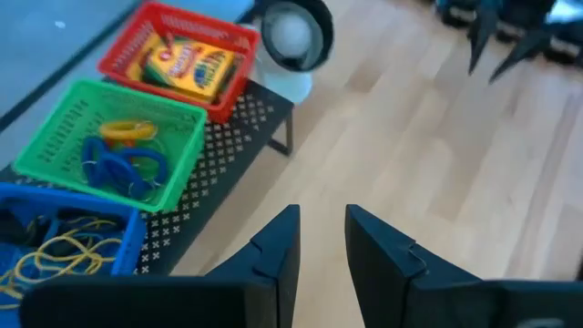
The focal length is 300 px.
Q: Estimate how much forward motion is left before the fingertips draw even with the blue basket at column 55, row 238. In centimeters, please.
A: 15.7
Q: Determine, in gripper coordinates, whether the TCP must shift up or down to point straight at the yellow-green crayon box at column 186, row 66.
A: up
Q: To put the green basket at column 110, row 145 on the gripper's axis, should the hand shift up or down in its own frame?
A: down
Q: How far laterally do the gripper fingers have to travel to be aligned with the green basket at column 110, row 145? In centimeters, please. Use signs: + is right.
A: -21.6
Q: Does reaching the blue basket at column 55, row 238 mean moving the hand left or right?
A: left
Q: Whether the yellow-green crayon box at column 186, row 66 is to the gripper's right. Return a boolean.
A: False
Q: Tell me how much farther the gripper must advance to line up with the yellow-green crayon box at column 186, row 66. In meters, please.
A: 0.276
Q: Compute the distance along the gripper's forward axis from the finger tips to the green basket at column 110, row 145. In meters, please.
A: 0.219
